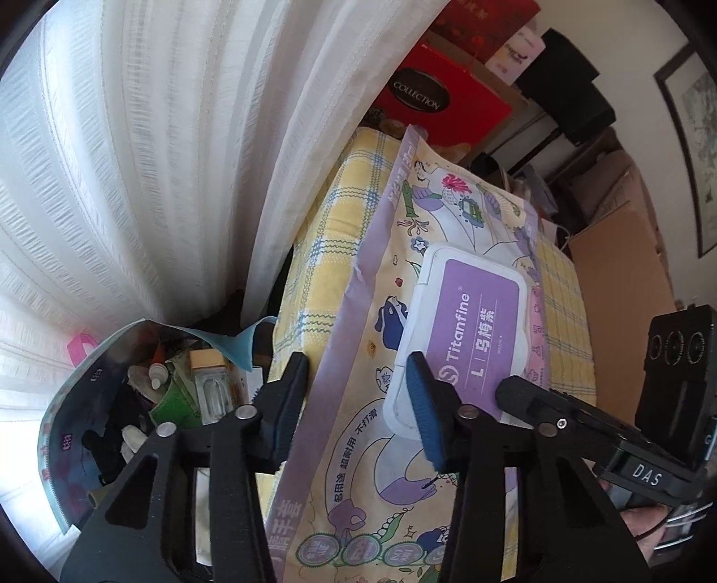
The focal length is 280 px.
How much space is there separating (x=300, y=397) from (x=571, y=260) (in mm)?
446

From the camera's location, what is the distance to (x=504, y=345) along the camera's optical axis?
0.132 m

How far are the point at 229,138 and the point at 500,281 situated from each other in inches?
8.59

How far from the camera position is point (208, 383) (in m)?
0.355

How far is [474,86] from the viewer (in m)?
0.350

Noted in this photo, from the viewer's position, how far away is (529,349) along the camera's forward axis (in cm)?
13.2

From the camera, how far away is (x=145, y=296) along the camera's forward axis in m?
0.284

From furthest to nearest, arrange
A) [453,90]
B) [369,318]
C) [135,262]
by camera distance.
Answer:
1. [453,90]
2. [135,262]
3. [369,318]

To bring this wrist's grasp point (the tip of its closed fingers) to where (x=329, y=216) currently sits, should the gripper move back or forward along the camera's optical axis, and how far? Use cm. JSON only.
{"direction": "forward", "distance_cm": 3.9}

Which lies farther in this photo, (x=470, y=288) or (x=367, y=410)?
(x=470, y=288)

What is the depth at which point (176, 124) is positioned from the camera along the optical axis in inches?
5.08

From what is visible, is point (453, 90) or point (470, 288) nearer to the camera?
point (470, 288)

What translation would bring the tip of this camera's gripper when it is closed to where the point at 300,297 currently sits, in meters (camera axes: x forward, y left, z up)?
(0.024, 0.032, 0.030)

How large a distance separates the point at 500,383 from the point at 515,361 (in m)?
0.018

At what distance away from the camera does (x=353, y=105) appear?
0.514 feet

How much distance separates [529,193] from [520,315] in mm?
674

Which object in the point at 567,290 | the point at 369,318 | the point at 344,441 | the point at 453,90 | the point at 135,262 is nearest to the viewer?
the point at 344,441

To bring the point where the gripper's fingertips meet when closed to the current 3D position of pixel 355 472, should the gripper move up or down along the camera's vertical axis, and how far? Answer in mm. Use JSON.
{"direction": "down", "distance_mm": 42}

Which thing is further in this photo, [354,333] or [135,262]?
[135,262]

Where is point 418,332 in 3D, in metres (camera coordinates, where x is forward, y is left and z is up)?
(0.132, -0.030, -0.021)

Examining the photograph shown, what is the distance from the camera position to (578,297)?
30.0 centimetres

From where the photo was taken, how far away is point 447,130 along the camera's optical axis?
450 millimetres

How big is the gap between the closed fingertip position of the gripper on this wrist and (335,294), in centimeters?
3.5

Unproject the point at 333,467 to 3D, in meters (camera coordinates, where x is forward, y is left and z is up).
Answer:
(0.095, 0.009, -0.072)

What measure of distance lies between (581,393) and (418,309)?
26.1 centimetres

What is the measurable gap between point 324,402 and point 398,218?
10.6 cm

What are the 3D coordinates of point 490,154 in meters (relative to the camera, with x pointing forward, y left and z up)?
(0.893, -0.520, 0.522)
